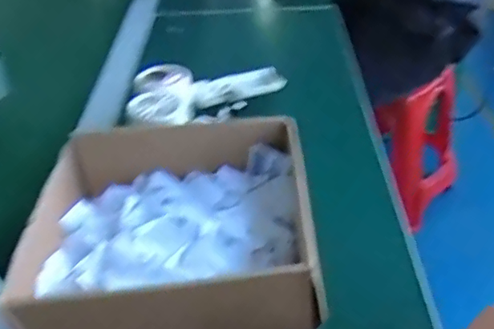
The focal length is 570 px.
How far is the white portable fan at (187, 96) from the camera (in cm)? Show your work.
Edge pixels: (133, 85), (286, 85)
Real size ≈ 17.4 cm
Size in the image = 286 - 133 = 153 px
Depth = focal length * real size / size in the image = 570 * 17.4 / 153 = 64.8 cm
